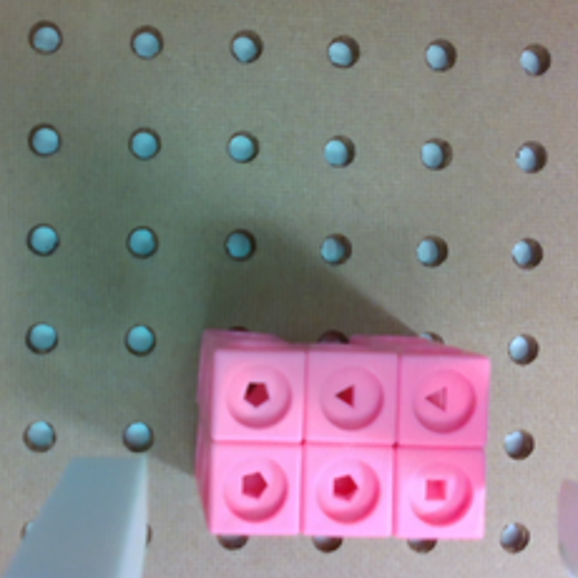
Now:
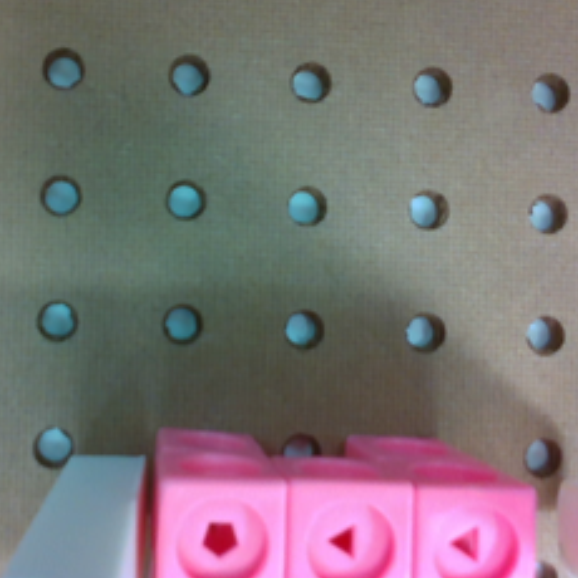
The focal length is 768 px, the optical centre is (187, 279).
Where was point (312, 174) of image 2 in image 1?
[344, 126]
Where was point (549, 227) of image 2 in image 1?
[532, 167]
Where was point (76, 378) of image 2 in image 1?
[157, 287]
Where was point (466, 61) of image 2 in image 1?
[467, 34]
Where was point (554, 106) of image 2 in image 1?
[538, 70]
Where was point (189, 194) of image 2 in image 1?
[245, 142]
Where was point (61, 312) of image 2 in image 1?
[145, 236]
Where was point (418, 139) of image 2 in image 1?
[428, 97]
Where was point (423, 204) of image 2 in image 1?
[432, 150]
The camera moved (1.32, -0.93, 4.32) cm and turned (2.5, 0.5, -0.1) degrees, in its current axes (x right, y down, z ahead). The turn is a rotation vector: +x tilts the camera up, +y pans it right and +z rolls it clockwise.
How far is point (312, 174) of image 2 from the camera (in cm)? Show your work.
Same point in image 1: (344, 126)
Lens distortion: small
Without the rotation = (344, 126) rotated by (-2.5, -0.5, 0.1) degrees = (336, 161)
Disparity in x = 336 - 312 = 24 px
Pixels from centre = 336 - 187 = 149 px
Depth = (focal length * move right - pixels from centre * move ahead) / disparity = (768 * 1.32 - 149 * 4.32) / 24 = (1013.76 - 643.68) / 24 = 370.08 / 24 = 15.4 cm
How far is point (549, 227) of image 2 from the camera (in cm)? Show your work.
Same point in image 1: (532, 167)
Lens distortion: small
Without the rotation = (532, 167) rotated by (-2.5, -0.5, 0.1) degrees = (522, 202)
Disparity in x = 522 - 549 = -27 px
Pixels from centre = 522 - 187 = 335 px
Depth = (focal length * move right - pixels from centre * move ahead) / disparity = (768 * 1.32 - 335 * 4.32) / (-27) = (1013.76 - 1447.2) / (-27) = -433.44 / (-27) = 16.1 cm
